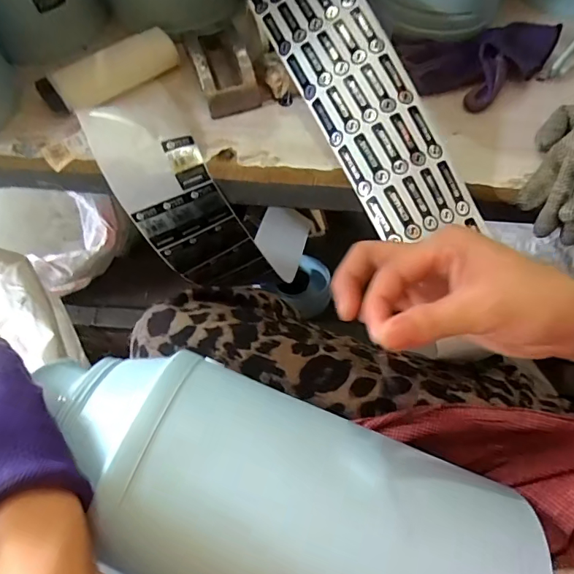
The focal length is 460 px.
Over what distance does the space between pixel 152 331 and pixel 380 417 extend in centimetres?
21.2

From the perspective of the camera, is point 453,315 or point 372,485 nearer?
point 453,315

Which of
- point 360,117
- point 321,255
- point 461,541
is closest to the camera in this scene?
point 461,541

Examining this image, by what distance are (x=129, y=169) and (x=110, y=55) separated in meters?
0.144

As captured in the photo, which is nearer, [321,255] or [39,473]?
[39,473]

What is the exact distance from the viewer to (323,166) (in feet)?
1.490

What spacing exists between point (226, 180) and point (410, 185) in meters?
0.182

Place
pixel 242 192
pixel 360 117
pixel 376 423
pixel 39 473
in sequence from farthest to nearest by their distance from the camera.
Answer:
pixel 242 192 > pixel 360 117 > pixel 376 423 > pixel 39 473

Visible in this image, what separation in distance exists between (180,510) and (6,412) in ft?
0.363

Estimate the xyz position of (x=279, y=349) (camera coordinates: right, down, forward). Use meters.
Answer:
(-0.007, 0.055, 0.403)

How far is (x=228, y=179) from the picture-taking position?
46.4cm

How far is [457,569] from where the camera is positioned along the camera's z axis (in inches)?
10.50

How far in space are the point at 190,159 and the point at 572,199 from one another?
1.192 feet

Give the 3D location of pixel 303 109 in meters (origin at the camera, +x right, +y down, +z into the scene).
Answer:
(0.018, -0.190, 0.487)

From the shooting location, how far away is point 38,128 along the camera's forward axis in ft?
1.579

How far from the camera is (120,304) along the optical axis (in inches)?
37.28

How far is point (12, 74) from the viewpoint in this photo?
0.520 m

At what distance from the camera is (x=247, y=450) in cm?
28.2

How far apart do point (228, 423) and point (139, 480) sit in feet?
0.198

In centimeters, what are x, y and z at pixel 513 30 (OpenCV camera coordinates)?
(25.1, -28.5, 50.7)

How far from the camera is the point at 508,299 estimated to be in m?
0.248

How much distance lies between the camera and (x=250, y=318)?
425 mm

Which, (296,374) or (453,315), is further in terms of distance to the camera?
(296,374)
